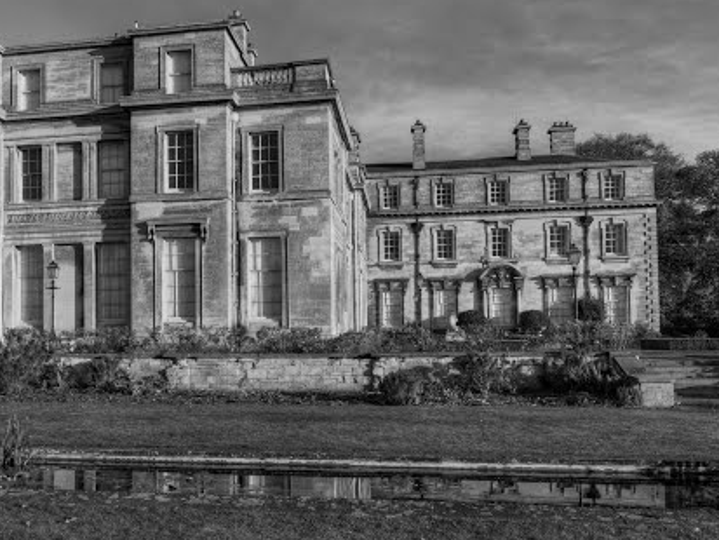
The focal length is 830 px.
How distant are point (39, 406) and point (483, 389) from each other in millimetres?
10201

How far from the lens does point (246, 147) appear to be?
27572 millimetres

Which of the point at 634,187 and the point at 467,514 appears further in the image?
the point at 634,187

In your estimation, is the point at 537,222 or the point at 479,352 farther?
the point at 537,222

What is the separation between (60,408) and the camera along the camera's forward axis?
1704cm

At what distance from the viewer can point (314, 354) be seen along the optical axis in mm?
21667

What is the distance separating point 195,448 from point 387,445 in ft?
8.94

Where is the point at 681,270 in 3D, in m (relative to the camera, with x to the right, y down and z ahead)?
(20.78, 0.20, 57.62)

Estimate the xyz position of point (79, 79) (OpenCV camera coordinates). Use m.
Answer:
(-9.95, -6.70, 28.47)

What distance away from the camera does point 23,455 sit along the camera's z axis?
9549mm

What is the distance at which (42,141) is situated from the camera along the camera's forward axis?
28.1m

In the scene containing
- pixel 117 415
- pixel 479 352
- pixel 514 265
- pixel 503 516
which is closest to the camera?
pixel 503 516

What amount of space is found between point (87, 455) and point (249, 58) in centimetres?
2348

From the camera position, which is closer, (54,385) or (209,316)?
(54,385)

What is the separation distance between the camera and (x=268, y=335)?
980 inches

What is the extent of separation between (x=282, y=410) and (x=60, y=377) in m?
7.51

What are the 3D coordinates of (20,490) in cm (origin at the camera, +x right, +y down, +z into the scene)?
(-355, 230, 816)

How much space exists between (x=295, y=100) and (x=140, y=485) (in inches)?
792

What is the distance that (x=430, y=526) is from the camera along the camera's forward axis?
6.78 metres

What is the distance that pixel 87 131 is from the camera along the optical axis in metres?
28.0

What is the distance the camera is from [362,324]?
45.1 meters

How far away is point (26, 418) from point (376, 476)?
26.5ft

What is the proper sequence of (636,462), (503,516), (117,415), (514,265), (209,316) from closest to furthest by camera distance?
(503,516) → (636,462) → (117,415) → (209,316) → (514,265)
